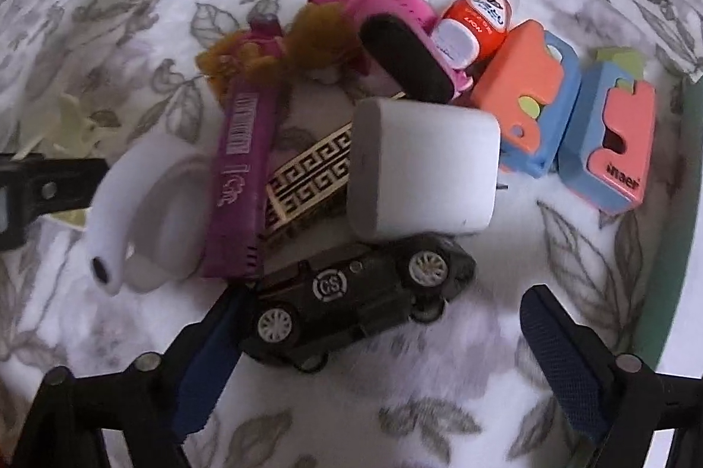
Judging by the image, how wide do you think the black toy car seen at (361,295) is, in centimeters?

about 2.9 centimeters

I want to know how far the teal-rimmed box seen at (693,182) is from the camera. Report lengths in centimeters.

about 11.5 centimeters

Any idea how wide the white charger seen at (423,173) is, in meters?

about 0.047 meters

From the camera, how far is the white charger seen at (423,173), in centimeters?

about 10.4 centimeters

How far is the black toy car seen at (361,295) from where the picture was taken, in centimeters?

about 9.6 centimeters

